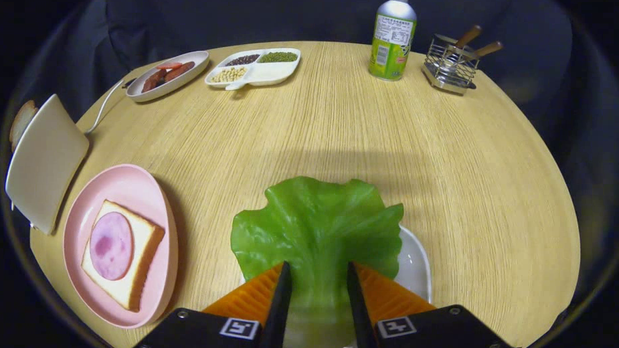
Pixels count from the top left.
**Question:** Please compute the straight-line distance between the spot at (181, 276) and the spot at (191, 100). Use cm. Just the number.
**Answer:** 31.4

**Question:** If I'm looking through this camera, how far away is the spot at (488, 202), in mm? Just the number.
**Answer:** 184

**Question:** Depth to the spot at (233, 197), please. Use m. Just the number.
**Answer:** 0.204

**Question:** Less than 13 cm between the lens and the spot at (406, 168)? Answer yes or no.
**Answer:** No

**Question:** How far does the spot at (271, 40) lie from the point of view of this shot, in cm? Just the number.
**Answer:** 55.3

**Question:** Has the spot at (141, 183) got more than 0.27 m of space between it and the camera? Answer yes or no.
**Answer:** No

